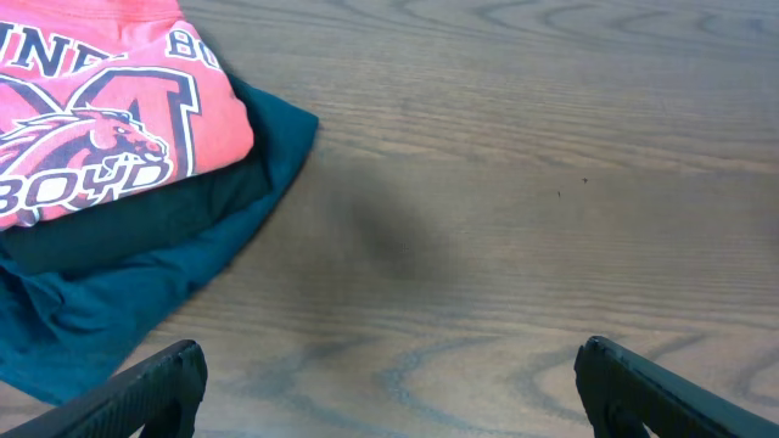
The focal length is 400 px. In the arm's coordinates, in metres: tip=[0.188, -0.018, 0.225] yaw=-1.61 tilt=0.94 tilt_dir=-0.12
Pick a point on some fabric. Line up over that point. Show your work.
Fabric: pixel (123, 113)
Where the gripper would land: (355, 405)
Error right in the image ≈ -0.152 m
Error up in the image ≈ 0.151 m
Image right, in the arm's axes = (cos(yaw), sin(yaw)) = (cos(-1.61), sin(-1.61)) = (-0.039, -0.999)
Image up, in the arm's axes = (-sin(yaw), cos(yaw)) = (0.999, -0.039)
Move = error right × image right + error up × image up = -0.152 × (-0.039, -0.999) + 0.151 × (0.999, -0.039) = (0.157, 0.146) m
Goal = tip + move = (0.188, -0.018) + (0.157, 0.146) = (0.345, 0.128) m
Length of the move = √(0.157² + 0.146²) = 0.214 m
Lined up before the move (within 0.02 m)? 0.214 ≥ 0.02, so no
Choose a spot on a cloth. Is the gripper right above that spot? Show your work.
Cloth: pixel (77, 318)
Where the gripper would land: (355, 405)
Error right in the image ≈ -0.198 m
Error up in the image ≈ 0.051 m
Image right, in the arm's axes = (cos(yaw), sin(yaw)) = (cos(-1.61), sin(-1.61)) = (-0.039, -0.999)
Image up, in the arm's axes = (-sin(yaw), cos(yaw)) = (0.999, -0.039)
Move = error right × image right + error up × image up = -0.198 × (-0.039, -0.999) + 0.051 × (0.999, -0.039) = (0.059, 0.196) m
Goal = tip + move = (0.188, -0.018) + (0.059, 0.196) = (0.247, 0.178) m
Length of the move = √(0.059² + 0.196²) = 0.205 m
Lined up (within 0.02 m)? 0.205 ≥ 0.02, so no
